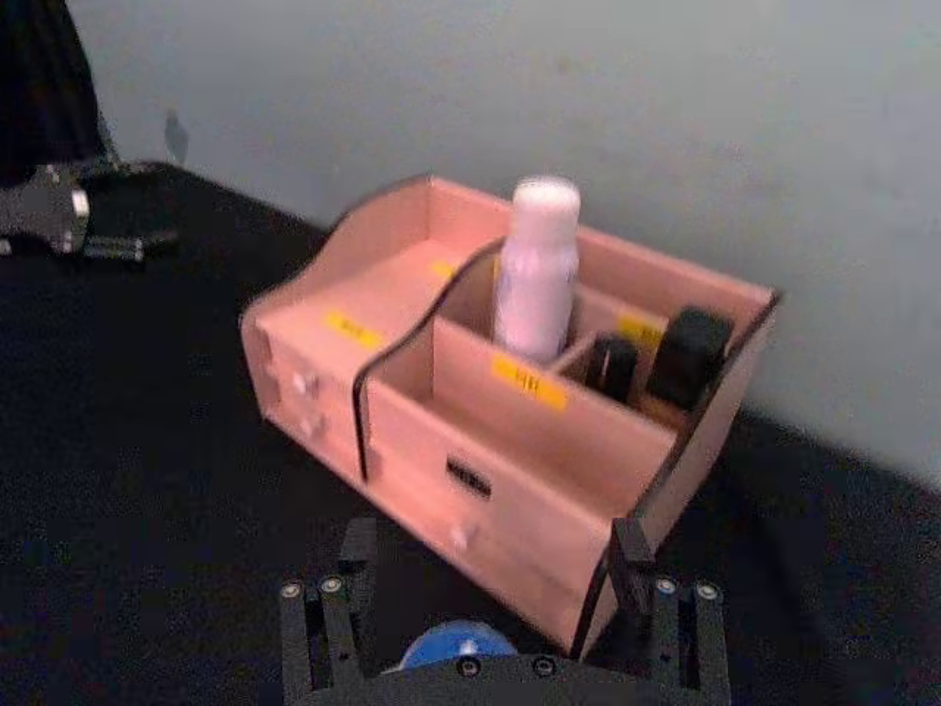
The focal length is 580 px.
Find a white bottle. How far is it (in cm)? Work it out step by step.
Pixel: (540, 253)
Edges: (527, 358), (548, 176)
Span in pixels = √((548 - 527)² + (358 - 176)²) = 183 px
Real span ≈ 10.2 cm
Depth = focal length × real span / span in pixels = 580 × 10.2 / 183 = 32.3 cm
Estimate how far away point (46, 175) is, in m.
0.42
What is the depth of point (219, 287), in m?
0.58
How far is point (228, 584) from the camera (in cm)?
32.4
